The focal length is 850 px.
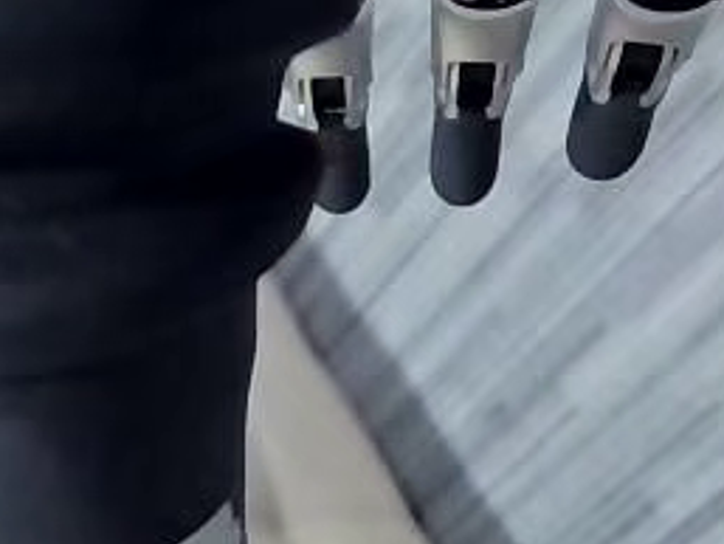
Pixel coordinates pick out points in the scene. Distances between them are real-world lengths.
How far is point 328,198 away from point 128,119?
12.2 cm

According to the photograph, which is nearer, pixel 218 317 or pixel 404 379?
pixel 218 317

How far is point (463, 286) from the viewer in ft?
2.477

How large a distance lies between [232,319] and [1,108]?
0.86 inches

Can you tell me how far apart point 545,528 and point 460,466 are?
0.299 ft

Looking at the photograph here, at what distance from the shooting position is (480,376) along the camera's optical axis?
722mm

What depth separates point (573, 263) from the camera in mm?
697

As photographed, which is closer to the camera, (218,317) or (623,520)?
(218,317)

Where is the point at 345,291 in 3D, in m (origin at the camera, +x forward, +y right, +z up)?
(0.842, -0.017, -0.021)

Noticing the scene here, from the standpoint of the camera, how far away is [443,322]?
756 millimetres

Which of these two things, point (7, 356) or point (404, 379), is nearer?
point (7, 356)

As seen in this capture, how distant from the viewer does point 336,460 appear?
2.618 ft

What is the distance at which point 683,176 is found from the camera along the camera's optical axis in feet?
2.176

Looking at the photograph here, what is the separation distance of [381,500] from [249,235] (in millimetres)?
728

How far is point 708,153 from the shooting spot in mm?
658

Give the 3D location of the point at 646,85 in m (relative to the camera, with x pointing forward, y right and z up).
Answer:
(0.157, 0.051, 0.033)

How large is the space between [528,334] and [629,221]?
0.387 feet

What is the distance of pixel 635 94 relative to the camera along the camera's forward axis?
15.8 centimetres

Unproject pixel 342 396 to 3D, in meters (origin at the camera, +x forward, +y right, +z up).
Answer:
(0.815, -0.019, -0.121)

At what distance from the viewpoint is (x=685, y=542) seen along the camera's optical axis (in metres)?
0.592
